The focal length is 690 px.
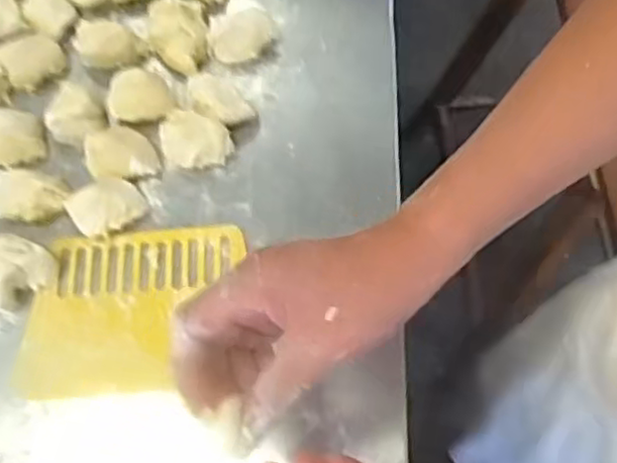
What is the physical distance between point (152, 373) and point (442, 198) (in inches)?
9.62

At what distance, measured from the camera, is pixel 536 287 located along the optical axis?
1.005 m

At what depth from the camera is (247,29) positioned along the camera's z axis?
1.877 feet

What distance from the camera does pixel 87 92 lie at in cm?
54.6

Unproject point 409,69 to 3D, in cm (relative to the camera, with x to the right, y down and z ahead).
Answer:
(25.9, -41.6, 176.5)

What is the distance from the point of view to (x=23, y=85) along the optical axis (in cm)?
57.9

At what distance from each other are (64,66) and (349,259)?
1.178 feet

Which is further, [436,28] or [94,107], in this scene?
[436,28]

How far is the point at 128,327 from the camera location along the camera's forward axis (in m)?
0.494

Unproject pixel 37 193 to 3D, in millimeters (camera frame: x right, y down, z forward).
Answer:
(-200, -28, 519)

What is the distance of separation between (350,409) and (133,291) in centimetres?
18.6

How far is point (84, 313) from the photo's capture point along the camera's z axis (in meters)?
0.497

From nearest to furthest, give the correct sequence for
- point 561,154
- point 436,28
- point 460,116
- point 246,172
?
1. point 561,154
2. point 246,172
3. point 460,116
4. point 436,28

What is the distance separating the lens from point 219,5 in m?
0.610

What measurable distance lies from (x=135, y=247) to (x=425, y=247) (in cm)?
24.7

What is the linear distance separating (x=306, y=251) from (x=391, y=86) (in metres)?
0.246

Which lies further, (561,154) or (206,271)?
(206,271)

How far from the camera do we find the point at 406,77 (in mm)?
1765

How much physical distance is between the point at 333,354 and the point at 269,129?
10.08 inches

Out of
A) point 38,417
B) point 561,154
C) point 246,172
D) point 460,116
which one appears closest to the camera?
point 561,154

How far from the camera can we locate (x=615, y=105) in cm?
37.4

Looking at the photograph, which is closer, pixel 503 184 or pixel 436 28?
pixel 503 184

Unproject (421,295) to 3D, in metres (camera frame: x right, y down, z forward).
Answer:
(0.058, 0.033, 0.353)
